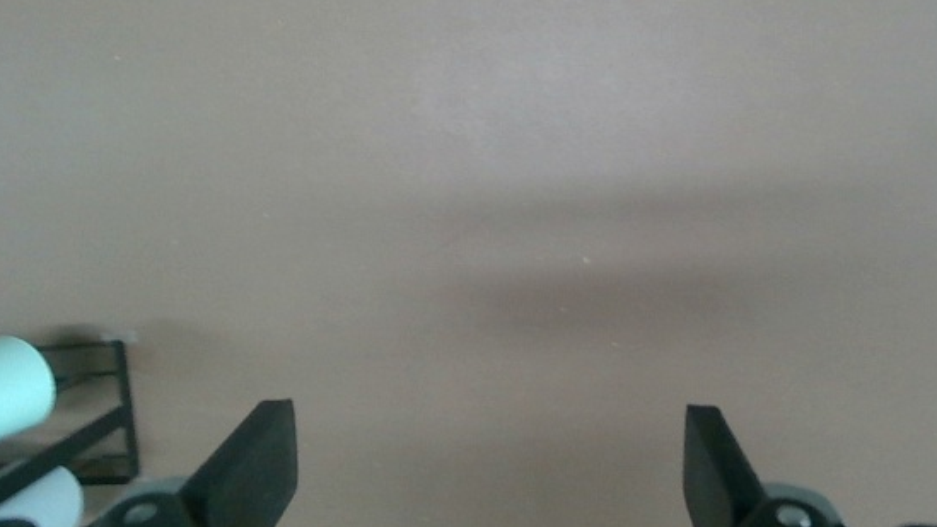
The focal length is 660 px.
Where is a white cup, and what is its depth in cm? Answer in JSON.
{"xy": [21, 379], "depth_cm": 49.1}
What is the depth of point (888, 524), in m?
0.589
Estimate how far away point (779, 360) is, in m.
0.581
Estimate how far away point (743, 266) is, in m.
0.576
